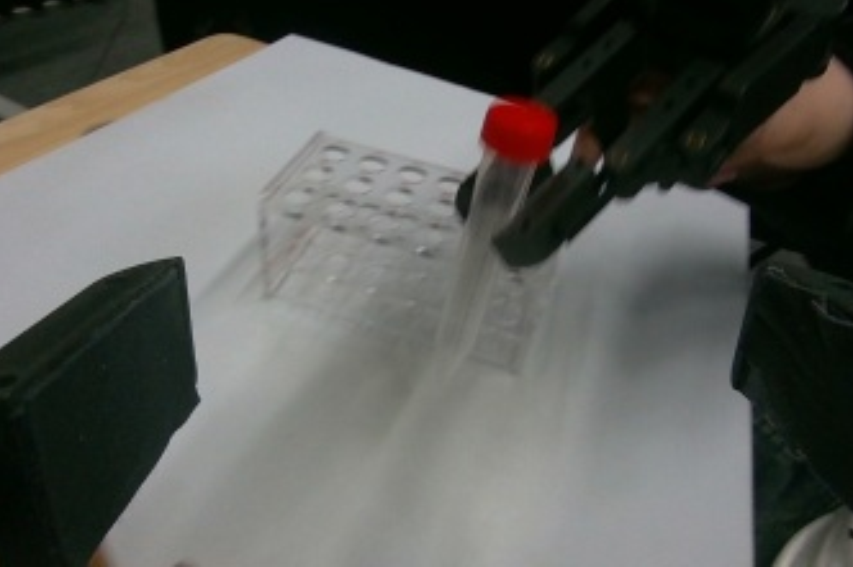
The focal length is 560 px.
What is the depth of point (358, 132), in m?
0.490
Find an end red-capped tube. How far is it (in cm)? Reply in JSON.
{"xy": [517, 121], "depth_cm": 15.8}
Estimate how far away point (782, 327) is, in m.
0.077
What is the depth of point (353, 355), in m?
0.308
